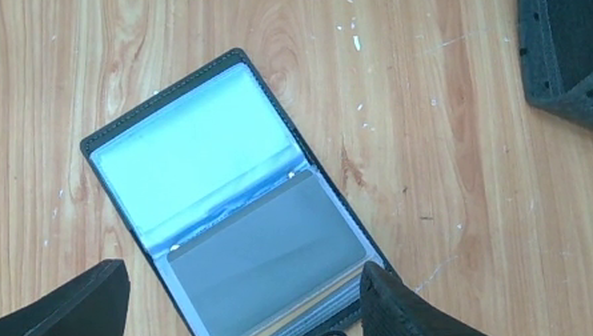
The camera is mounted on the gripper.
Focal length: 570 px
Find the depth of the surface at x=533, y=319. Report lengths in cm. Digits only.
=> 29.1
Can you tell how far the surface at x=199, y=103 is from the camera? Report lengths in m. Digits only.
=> 0.305
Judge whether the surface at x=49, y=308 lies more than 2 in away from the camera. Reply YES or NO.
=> YES
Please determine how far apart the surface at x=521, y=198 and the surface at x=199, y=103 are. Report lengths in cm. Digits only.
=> 17.7
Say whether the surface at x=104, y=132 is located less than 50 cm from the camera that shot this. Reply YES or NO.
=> YES
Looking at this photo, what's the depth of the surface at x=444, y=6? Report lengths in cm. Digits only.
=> 33.7
